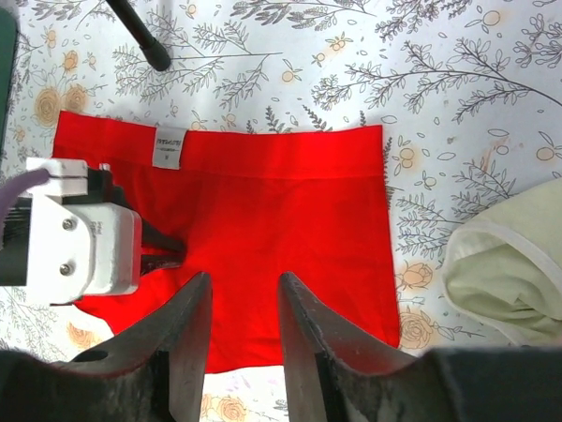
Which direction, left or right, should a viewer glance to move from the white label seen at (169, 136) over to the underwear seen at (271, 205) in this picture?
right
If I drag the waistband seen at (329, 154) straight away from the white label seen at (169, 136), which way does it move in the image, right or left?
right
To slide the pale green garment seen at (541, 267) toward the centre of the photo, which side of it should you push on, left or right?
right
